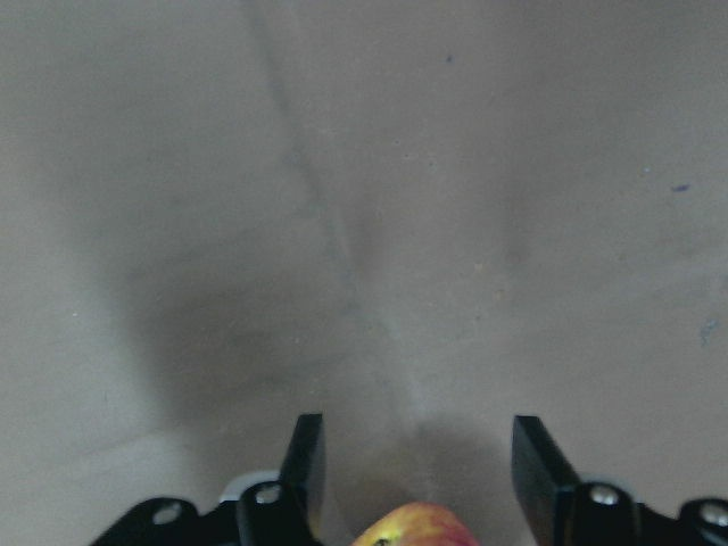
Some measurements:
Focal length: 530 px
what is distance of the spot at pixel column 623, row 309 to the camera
21 centimeters

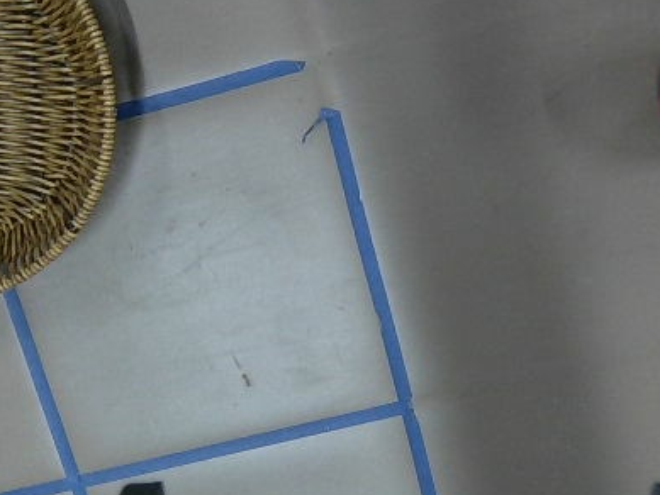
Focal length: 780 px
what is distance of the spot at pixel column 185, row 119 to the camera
49 centimeters

